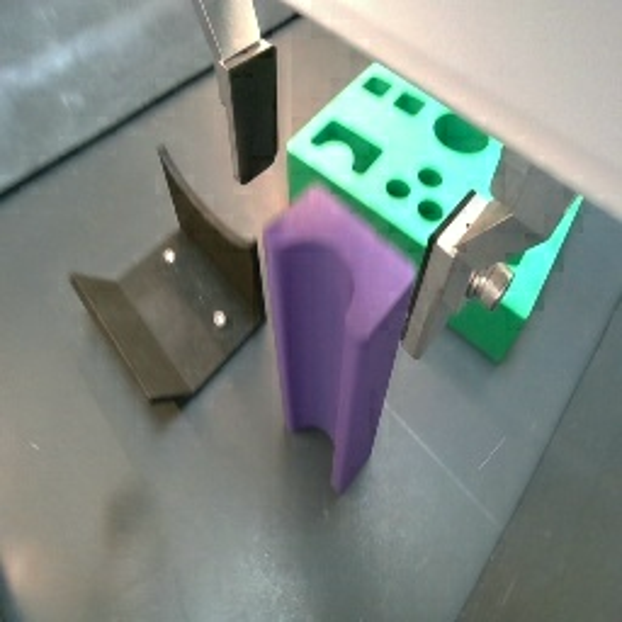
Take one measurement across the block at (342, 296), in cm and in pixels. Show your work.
Actual size: about 14.8 cm
Opposite edges: (335, 198), (356, 474)
Apparent size = sqrt((356 - 335)^2 + (474 - 198)^2) = 277 px
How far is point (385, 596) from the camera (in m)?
0.234
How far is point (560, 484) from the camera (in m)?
0.242
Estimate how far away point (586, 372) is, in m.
0.288
